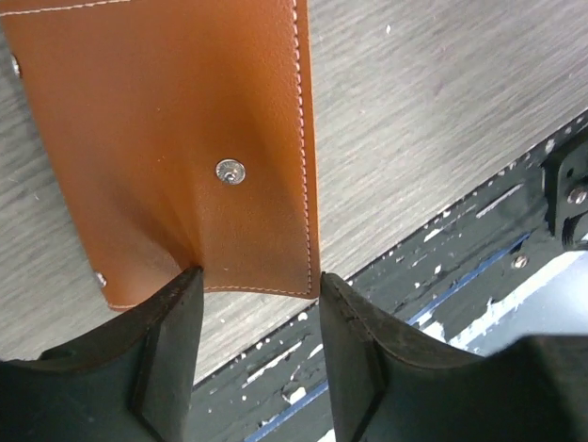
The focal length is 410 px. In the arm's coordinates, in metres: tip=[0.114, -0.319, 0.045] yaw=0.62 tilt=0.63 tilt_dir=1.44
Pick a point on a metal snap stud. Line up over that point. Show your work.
Metal snap stud: at (231, 173)
Where the gripper would land: (259, 277)
Offset right in the picture ≈ -0.008 m
Offset up in the picture ≈ 0.040 m
Picture right, in the arm's axes = (cos(yaw), sin(yaw)) = (cos(0.62), sin(0.62)) = (0.814, 0.581)
Picture up, in the arm's axes = (-sin(yaw), cos(yaw)) = (-0.581, 0.814)
Move = offset right · picture right + offset up · picture up = -0.008 · (0.814, 0.581) + 0.040 · (-0.581, 0.814) = (-0.030, 0.028) m
Target = tip + move = (0.114, -0.319) + (-0.030, 0.028) = (0.084, -0.291) m
Length of the move = √((-0.030)² + 0.028²) = 0.041 m
Lined up before the move (within 0.02 m)? 0.041 ≥ 0.02, so no
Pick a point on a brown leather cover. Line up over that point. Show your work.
Brown leather cover: at (167, 80)
Where the gripper would land: (259, 277)
Offset right in the picture ≈ -0.025 m
Offset up in the picture ≈ 0.068 m
Picture right, in the arm's axes = (cos(yaw), sin(yaw)) = (cos(0.62), sin(0.62)) = (0.814, 0.581)
Picture up, in the arm's axes = (-sin(yaw), cos(yaw)) = (-0.581, 0.814)
Move = offset right · picture right + offset up · picture up = -0.025 · (0.814, 0.581) + 0.068 · (-0.581, 0.814) = (-0.060, 0.041) m
Target = tip + move = (0.114, -0.319) + (-0.060, 0.041) = (0.054, -0.278) m
Length of the move = √((-0.060)² + 0.041²) = 0.073 m
Lined up before the move (within 0.02 m)? 0.073 ≥ 0.02, so no
